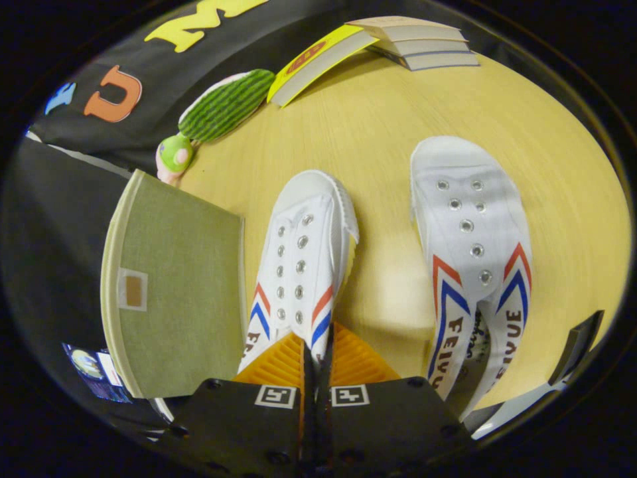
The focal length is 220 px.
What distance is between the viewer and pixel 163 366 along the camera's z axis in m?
0.141

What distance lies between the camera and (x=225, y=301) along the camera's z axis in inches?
9.74

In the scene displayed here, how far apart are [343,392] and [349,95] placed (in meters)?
0.376

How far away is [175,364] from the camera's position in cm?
15.5

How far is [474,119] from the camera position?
6.08 inches

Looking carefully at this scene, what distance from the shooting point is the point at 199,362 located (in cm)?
18.1

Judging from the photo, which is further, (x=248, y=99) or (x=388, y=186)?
(x=248, y=99)

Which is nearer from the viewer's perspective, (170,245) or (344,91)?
(170,245)

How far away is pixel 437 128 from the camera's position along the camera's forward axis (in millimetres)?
178

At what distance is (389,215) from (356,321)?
0.116 meters

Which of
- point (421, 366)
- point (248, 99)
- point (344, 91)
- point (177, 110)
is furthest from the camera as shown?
point (177, 110)

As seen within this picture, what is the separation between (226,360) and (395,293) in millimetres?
220

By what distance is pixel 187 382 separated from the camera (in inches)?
6.10

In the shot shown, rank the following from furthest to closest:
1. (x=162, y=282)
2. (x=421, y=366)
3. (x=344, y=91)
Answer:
(x=344, y=91) → (x=162, y=282) → (x=421, y=366)

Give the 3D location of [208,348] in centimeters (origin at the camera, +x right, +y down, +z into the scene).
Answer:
(-12.9, 14.5, 20.0)

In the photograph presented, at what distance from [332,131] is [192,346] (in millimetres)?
350

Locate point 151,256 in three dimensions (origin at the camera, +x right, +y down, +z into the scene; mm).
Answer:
(-174, 19, 178)

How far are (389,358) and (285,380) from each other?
11.9 cm

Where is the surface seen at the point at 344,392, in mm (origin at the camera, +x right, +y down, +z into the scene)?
(10, 65, 61)

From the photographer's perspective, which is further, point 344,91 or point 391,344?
point 344,91

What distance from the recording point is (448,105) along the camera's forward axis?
0.170m

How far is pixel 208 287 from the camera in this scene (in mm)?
234

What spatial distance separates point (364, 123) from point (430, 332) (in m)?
0.270
